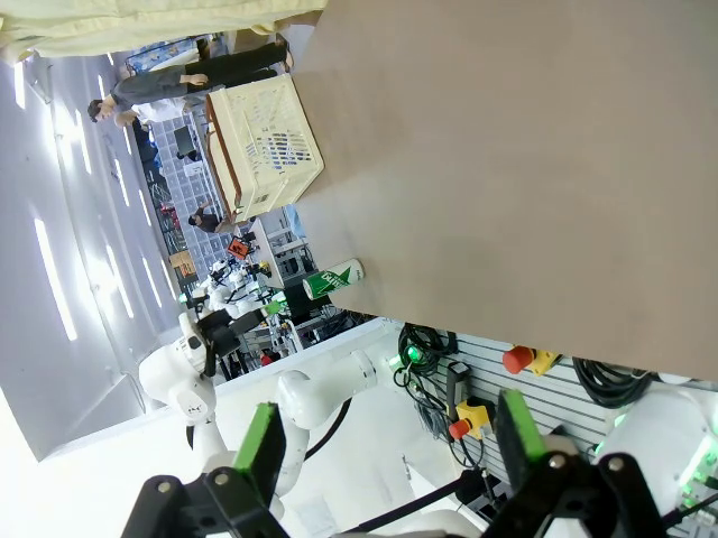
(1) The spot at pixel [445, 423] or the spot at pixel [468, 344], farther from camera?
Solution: spot at pixel [445, 423]
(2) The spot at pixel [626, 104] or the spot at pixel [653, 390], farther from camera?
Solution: spot at pixel [653, 390]
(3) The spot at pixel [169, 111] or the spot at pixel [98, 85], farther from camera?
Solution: spot at pixel [98, 85]
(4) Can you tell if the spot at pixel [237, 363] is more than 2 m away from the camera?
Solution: yes
